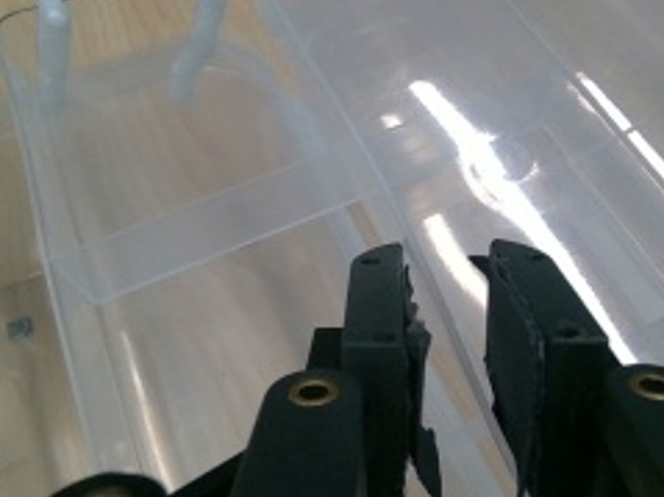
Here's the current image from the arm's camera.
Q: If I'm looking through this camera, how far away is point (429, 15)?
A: about 41.3 centimeters
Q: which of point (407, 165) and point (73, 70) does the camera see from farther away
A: point (73, 70)
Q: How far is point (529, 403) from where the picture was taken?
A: about 7.6 centimeters
